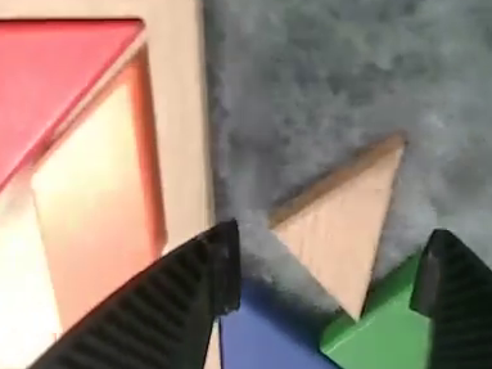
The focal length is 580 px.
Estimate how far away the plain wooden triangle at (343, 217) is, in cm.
12.8
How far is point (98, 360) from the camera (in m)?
0.086
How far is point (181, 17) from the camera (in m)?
0.106
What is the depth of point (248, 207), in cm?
13.6
